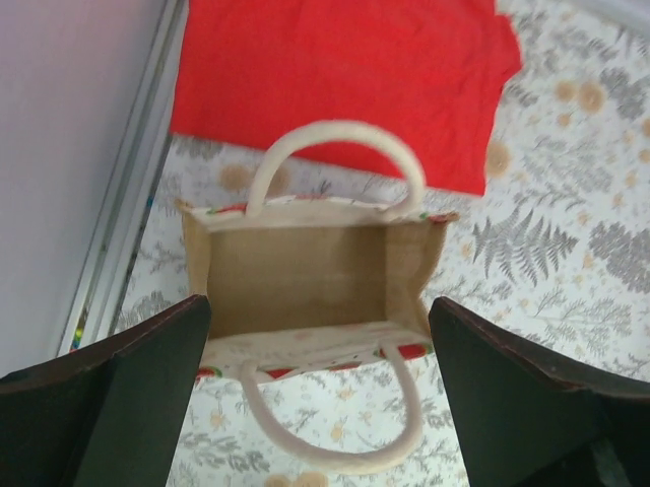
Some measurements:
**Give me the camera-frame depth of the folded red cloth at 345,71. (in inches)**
17.3 inches

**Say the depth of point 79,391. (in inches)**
2.8 inches

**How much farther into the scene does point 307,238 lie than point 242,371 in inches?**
6.0 inches

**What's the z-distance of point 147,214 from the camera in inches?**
16.3 inches

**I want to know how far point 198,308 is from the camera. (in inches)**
5.3 inches

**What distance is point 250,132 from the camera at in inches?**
16.8 inches

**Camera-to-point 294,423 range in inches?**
17.7 inches

